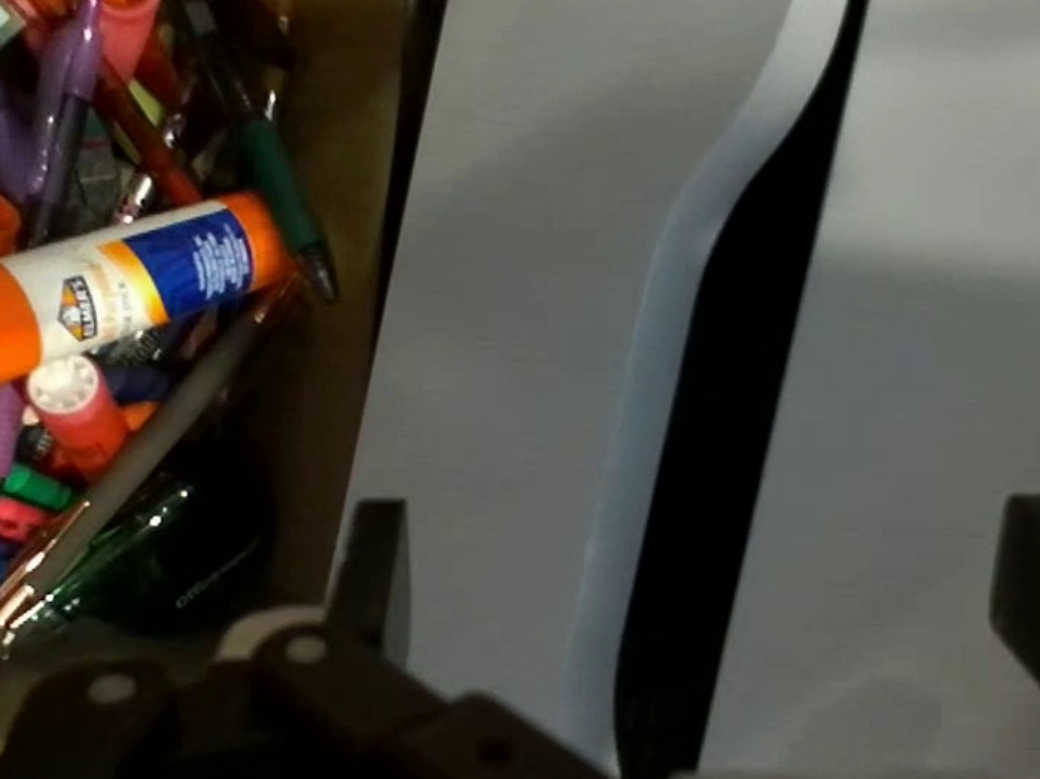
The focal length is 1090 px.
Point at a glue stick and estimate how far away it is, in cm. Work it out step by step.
Location: (87, 295)
Edges: (65, 240), (101, 347)
Span in pixels = sqrt((101 - 65)**2 + (347 - 240)**2) = 113 px
True span ~ 2.7 cm
Depth = focal length * true span / span in pixels = 1090 * 2.7 / 113 = 26.0 cm
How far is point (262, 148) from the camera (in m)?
0.297
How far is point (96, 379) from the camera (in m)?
0.273
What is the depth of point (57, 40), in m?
0.274
